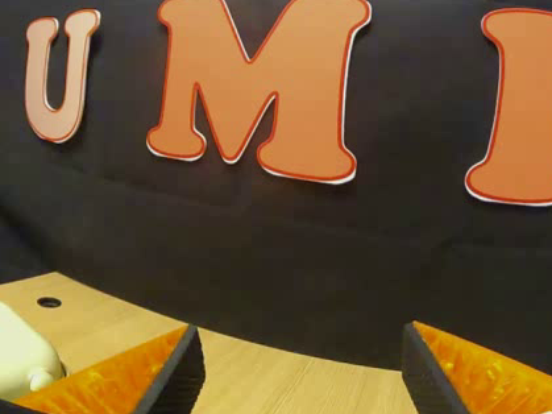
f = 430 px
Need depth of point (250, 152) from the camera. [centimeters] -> Approx. 63.3 cm.
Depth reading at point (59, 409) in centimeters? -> Approx. 9.4 cm.
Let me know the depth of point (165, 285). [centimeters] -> Approx. 80.0 cm.
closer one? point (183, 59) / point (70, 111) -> Point (183, 59).
